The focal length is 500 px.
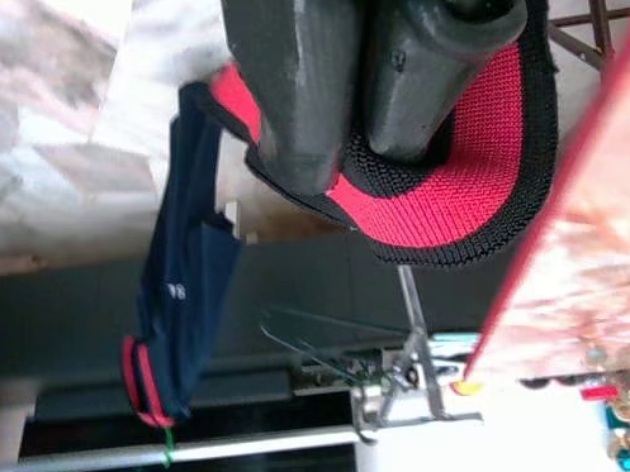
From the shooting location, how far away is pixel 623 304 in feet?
1.527

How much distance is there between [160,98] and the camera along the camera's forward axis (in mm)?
1203

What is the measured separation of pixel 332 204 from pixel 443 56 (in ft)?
0.148

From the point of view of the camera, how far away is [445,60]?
6.0 centimetres

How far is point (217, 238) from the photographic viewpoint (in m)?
0.747

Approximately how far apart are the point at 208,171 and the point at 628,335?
26.63 inches

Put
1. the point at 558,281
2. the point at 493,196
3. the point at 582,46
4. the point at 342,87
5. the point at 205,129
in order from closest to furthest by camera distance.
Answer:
the point at 342,87 < the point at 493,196 < the point at 558,281 < the point at 582,46 < the point at 205,129

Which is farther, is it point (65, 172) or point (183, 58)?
point (65, 172)

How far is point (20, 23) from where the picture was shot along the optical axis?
0.994m

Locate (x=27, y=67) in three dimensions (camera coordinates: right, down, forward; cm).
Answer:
(-62.9, -36.9, 109.4)

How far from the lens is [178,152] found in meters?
0.954

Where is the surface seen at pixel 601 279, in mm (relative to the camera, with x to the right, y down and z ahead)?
(240, 36, 408)

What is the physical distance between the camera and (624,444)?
4.535 feet

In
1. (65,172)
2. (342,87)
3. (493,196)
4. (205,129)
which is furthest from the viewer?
(65,172)

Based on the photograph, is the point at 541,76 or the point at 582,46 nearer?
the point at 541,76

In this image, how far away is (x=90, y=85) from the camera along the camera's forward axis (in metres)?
1.153

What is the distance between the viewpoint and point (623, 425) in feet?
4.583

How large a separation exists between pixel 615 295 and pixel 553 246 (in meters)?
0.144

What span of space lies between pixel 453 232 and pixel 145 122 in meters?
1.306

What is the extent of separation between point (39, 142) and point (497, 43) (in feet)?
4.875

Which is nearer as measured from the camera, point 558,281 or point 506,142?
point 506,142

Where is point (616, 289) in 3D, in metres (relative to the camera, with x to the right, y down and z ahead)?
(0.265, 0.047, 0.427)
